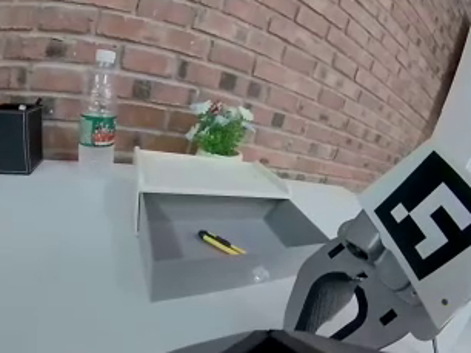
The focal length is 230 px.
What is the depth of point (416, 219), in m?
0.114
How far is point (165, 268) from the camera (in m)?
0.194
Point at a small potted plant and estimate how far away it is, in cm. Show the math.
Pixel: (219, 130)
Endpoints: (194, 126), (243, 134)
Span in pixels = √((243 − 194)² + (134 − 126)²) = 50 px
Physical span ≈ 10.1 cm
Depth = focal length × physical span / span in pixels = 230 × 10.1 / 50 = 46.5 cm
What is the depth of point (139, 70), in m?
0.410
